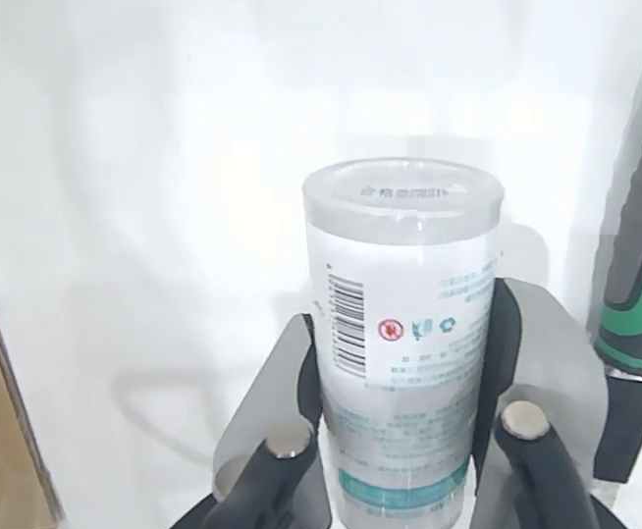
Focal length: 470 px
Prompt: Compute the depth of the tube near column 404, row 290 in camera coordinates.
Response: 0.087 metres

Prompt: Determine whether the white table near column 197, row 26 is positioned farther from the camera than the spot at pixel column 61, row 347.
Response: no

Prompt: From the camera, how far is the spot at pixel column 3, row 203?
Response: 0.182 metres

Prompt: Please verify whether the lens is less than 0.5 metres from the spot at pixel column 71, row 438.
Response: yes

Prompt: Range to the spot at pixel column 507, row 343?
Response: 0.093 metres

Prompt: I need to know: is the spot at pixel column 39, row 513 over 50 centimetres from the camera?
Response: no

